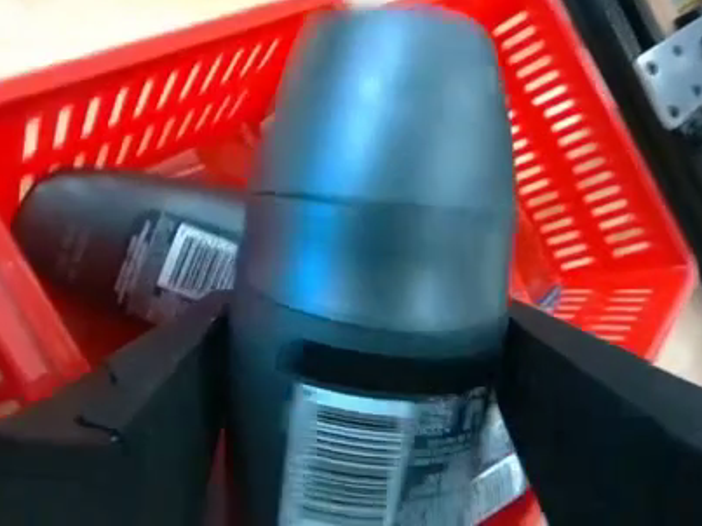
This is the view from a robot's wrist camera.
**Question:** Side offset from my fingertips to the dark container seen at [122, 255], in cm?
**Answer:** 5 cm left

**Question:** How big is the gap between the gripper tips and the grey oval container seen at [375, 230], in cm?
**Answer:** 4 cm

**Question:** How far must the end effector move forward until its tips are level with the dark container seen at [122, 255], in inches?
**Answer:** 1 in

